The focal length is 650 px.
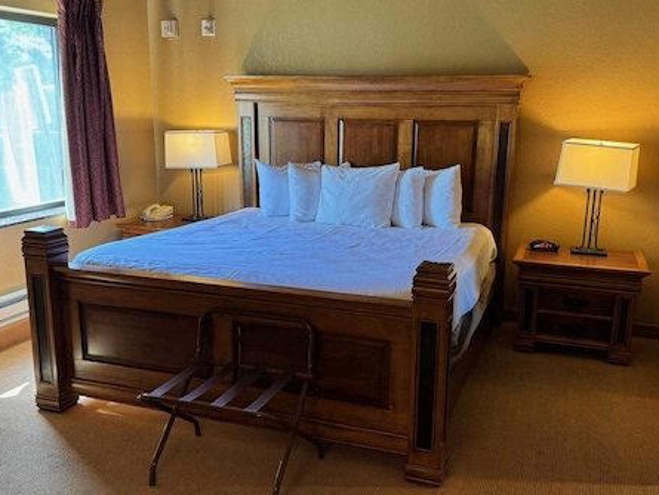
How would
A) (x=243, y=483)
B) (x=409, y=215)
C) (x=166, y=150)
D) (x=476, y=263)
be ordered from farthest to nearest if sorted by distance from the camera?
(x=166, y=150)
(x=409, y=215)
(x=476, y=263)
(x=243, y=483)

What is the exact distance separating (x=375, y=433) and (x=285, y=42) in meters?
3.05

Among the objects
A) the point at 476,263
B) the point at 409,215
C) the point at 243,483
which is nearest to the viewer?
the point at 243,483

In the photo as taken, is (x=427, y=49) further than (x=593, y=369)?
Yes

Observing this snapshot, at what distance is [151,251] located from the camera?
314cm

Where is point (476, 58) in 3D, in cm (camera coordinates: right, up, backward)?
(94, 122, -420)

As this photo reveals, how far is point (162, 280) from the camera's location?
2.80 m

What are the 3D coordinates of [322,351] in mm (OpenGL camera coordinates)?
(-30, -421, -2615)

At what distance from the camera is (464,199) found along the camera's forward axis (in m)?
4.22

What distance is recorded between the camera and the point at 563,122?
4096mm

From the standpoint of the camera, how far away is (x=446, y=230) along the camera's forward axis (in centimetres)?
386

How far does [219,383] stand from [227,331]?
0.80ft

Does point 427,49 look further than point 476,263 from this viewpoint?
Yes

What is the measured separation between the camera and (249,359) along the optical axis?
9.06 feet

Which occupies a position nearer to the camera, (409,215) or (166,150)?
(409,215)

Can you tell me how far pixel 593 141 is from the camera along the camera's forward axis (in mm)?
3811

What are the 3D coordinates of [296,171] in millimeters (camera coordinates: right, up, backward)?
(-212, 496, -4253)

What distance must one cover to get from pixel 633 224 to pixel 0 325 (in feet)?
12.8

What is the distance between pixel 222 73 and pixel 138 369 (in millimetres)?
2664

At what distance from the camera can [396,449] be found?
101 inches

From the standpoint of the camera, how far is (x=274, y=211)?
4.34 meters

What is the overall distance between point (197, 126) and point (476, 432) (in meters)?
3.21

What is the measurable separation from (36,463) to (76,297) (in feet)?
2.42
